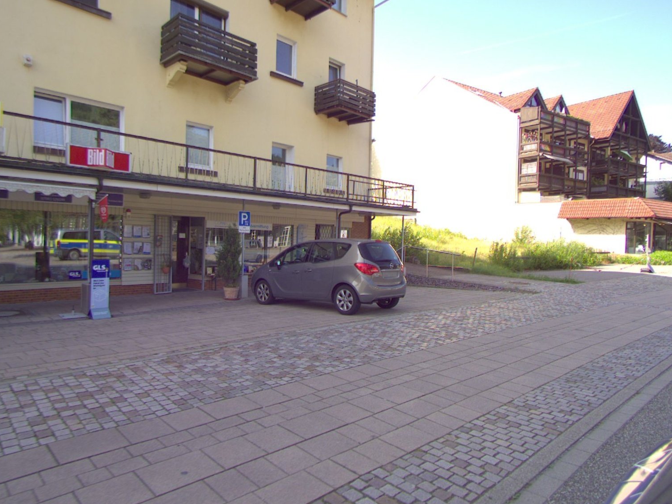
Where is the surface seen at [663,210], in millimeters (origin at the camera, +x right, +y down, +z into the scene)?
(24182, -3015, 35266)

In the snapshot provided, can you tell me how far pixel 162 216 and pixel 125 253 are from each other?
150 centimetres

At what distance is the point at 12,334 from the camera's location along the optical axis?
6.74 metres

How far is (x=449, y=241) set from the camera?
36.7 meters

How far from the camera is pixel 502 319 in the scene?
30.3ft

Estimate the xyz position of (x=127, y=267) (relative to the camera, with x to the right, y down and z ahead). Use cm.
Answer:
(-574, 40, 1165)

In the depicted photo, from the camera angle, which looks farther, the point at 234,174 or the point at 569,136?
the point at 569,136

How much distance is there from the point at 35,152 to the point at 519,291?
1412 cm

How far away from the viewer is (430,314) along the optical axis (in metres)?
9.52

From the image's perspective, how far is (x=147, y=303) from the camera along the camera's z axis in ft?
35.0

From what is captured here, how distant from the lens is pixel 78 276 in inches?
425

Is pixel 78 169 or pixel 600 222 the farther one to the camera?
pixel 600 222

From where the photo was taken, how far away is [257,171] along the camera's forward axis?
15.0 meters

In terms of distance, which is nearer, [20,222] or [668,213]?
[20,222]

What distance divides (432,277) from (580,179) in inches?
1370

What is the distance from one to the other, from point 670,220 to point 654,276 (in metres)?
21.8

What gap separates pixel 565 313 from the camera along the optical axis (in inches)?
419

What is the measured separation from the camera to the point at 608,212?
3633 centimetres

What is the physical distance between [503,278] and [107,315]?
14865mm

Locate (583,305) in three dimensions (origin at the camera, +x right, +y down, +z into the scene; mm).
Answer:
(6234, 1314, 11866)

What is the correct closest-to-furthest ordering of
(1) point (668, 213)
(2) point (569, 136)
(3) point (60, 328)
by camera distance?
(3) point (60, 328)
(1) point (668, 213)
(2) point (569, 136)

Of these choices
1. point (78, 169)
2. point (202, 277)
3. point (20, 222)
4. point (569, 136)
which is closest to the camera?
point (78, 169)

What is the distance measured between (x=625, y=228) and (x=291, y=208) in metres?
31.9
